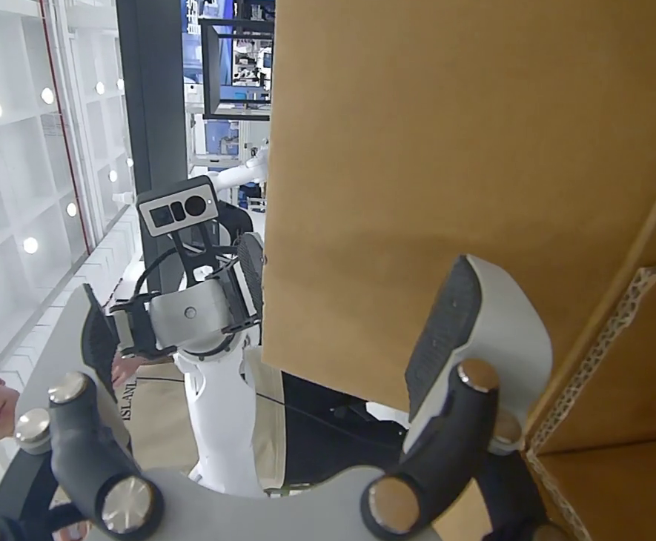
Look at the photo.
Q: does the surface at column 296, row 473 sit closer to the lens than the surface at column 599, row 332 does
(Y/N)
A: N
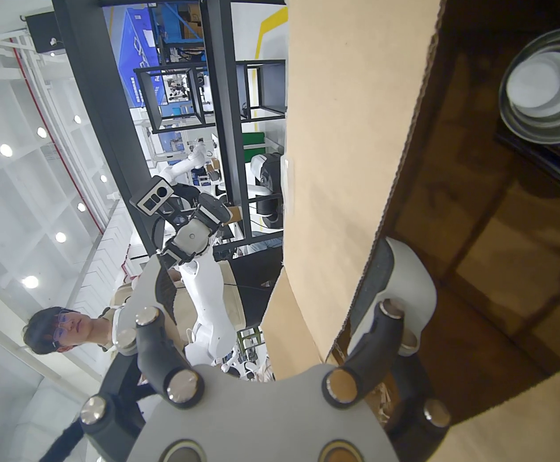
Q: does the surface at column 320, row 174 sit closer to the lens than the surface at column 151, row 10 does
(Y/N)
A: Y
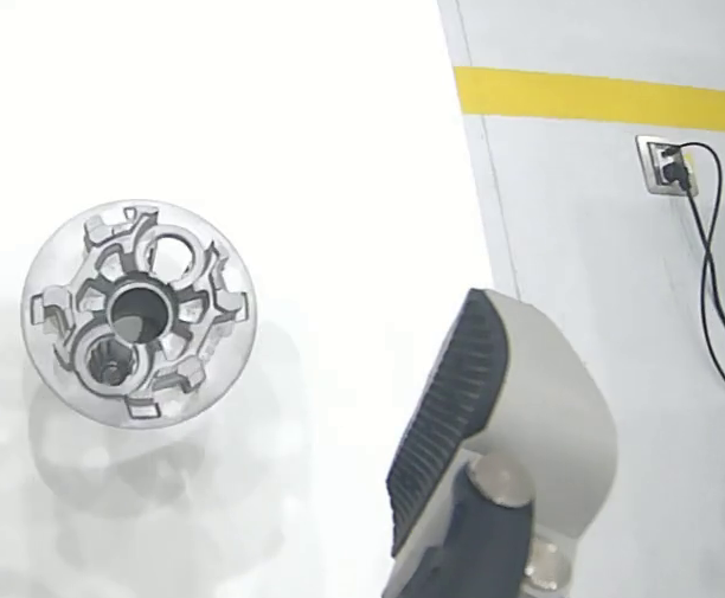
Q: does the surface at column 30, row 166 sit closer to the lens than the surface at column 244, row 66 does
(Y/N)
A: Y
